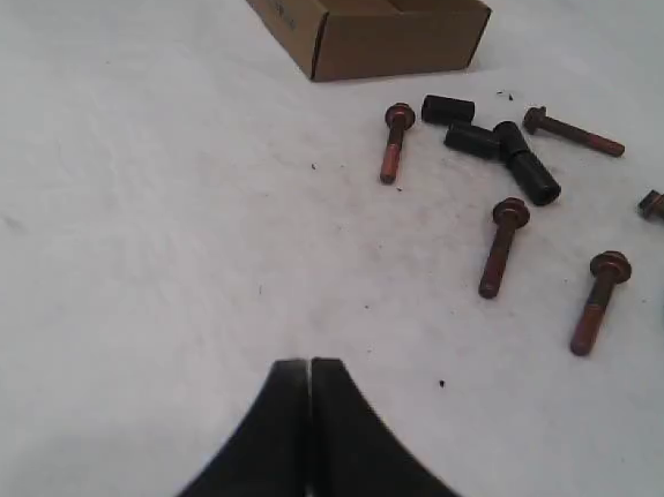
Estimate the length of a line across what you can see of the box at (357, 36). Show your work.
Actual size ≈ 15.2 cm
Edge pixels: (274, 36), (480, 36)
Size in pixels = 480 - 274 = 206 px
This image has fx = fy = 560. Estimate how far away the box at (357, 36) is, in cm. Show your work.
Distance from the camera = focal length × actual size / size in pixels = 560 × 15.2 / 206 = 41.3 cm
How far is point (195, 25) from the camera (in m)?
0.39
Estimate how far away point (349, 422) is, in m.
0.09
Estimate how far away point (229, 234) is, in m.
0.27
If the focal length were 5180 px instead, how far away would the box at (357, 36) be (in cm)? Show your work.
Distance from the camera = focal length × actual size / size in pixels = 5180 × 15.2 / 206 = 382.2 cm
